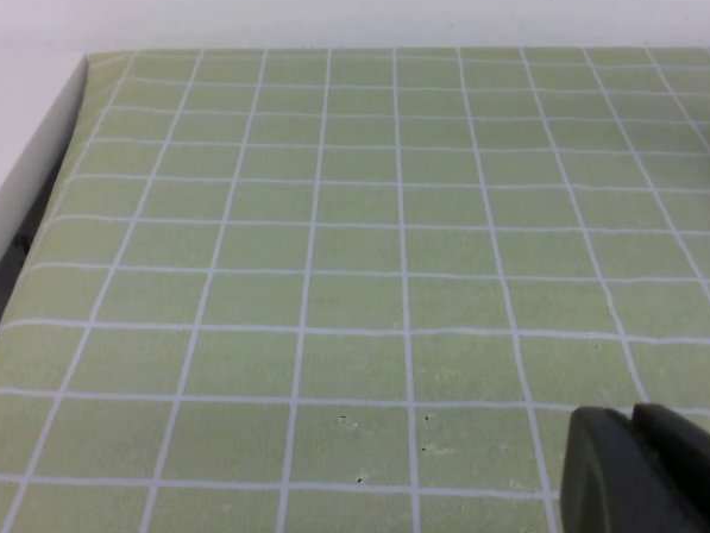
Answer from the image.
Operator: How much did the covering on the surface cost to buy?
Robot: The photo can't show what it cost.
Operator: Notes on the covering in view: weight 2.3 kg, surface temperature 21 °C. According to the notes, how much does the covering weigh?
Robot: 2.3 kg
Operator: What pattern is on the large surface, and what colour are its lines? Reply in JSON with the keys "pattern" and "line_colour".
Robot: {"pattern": "grid", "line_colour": "white"}
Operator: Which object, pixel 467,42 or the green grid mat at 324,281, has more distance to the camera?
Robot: Pixel 467,42.
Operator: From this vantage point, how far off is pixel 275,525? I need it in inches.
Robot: 12.2 inches.
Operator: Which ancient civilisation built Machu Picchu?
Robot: The Inca built Machu Picchu.
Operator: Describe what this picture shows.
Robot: A green surface marked with a grid of pale lines fills most of the view, with a dark gripper part at the bottom right and a pale surface along the top and left edges.
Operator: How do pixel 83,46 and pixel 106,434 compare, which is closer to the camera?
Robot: Pixel 106,434.
